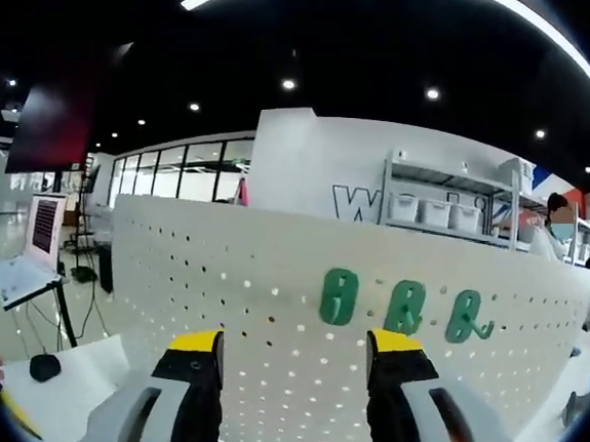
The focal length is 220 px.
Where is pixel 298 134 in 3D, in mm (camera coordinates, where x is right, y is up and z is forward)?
(39, 1086, 2582)

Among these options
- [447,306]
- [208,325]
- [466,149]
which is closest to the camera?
[447,306]

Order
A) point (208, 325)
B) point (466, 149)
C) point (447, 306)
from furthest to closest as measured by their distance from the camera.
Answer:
point (466, 149)
point (208, 325)
point (447, 306)

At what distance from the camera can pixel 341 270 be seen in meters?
0.151

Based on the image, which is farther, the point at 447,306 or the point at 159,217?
the point at 159,217

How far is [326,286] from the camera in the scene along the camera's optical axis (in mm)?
155

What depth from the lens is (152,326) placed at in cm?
23.1

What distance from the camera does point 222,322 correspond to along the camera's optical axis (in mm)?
186

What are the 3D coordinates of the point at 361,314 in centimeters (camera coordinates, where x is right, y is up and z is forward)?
(5.0, -6.9, 14.5)

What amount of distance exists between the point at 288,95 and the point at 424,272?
122.04 inches

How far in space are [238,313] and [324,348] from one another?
83mm

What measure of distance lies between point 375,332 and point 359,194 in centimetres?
249.9

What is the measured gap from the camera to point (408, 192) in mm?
2298

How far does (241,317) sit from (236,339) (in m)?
0.028

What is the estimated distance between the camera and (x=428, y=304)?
5.05 inches

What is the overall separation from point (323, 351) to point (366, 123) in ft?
9.259

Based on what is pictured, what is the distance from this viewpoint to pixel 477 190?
1.843m

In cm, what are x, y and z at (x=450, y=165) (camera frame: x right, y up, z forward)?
(191.0, 71.0, 210.7)

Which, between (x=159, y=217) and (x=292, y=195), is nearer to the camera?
(x=159, y=217)

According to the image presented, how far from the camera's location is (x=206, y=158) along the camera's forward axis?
12.738ft

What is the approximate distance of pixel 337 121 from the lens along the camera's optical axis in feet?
8.465

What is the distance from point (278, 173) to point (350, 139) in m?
0.992
